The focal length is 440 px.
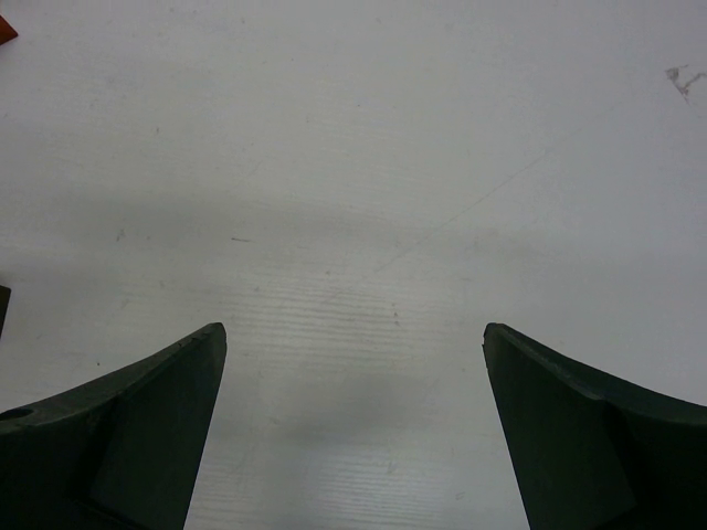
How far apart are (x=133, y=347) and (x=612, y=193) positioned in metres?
0.30

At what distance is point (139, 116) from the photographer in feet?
0.81

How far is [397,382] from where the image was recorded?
0.766 feet

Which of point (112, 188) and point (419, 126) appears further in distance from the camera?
point (419, 126)

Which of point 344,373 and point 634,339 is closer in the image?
point 344,373

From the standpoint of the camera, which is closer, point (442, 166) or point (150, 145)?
point (150, 145)

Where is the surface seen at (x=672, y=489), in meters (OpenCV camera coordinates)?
(0.045, 0.031, 0.062)

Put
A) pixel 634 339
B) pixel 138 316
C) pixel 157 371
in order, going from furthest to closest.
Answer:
pixel 634 339 → pixel 138 316 → pixel 157 371

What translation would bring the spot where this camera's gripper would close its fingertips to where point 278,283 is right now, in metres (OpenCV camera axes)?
(-0.044, -0.012, 0.087)

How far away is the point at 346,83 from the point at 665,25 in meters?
0.26

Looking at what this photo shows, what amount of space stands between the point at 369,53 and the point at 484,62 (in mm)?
80

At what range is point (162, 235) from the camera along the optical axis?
231 millimetres

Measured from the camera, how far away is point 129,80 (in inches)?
9.84

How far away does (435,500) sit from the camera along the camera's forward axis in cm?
22.2

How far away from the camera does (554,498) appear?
0.323 feet

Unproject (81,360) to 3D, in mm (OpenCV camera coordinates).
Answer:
(-137, 43, 209)

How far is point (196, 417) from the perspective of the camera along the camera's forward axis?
0.12 metres

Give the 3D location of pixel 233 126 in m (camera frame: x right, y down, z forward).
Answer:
(-0.076, -0.085, 0.254)

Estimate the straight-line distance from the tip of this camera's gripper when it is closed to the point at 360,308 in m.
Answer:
0.09

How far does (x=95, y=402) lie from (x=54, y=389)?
0.517 feet

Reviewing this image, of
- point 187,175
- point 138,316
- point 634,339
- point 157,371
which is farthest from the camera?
point 634,339

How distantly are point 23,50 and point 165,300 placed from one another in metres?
0.17

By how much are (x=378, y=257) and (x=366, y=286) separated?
0.02 metres

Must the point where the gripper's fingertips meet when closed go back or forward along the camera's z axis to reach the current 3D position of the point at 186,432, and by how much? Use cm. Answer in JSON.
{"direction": "back", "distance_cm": 3.6}

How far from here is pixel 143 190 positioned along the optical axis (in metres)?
0.23

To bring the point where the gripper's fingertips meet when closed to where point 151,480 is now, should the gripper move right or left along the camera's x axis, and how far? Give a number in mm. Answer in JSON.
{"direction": "left", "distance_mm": 45}

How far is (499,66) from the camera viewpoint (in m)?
0.30
